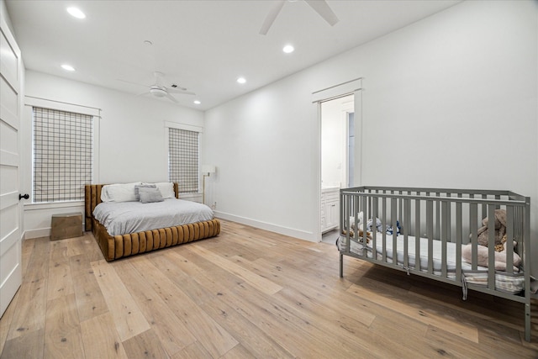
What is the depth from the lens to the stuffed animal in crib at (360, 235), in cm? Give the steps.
Edge pixels: (341, 231), (372, 238)
Actual size across the view ≈ 34.6 cm
Size in the image = √((372 − 341)² + (238 − 231)²) = 32 px
Focal length ≈ 220 px
Depth = focal length × actual size / size in the image = 220 × 34.6 / 32 = 237.9 cm
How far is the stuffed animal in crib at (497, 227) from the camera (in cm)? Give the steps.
Edge pixels: (497, 208), (497, 246)
Actual size across the view ≈ 35.1 cm
Size in the image = 246 − 208 = 38 px
Depth = focal length × actual size / size in the image = 220 × 35.1 / 38 = 203.2 cm
